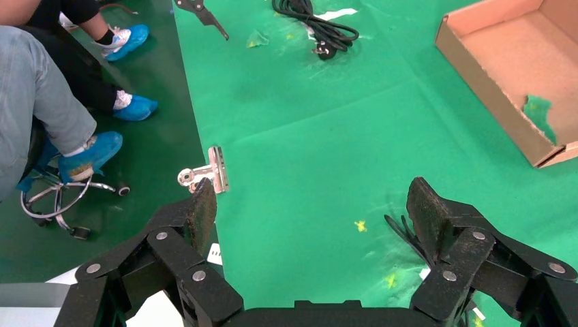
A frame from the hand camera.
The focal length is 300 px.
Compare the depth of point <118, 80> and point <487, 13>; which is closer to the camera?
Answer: point <487, 13>
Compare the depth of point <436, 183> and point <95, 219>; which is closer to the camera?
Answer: point <436, 183>
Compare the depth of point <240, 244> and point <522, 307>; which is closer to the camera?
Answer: point <522, 307>
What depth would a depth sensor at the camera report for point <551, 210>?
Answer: 13.3 in
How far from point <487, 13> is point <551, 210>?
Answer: 11.6 in
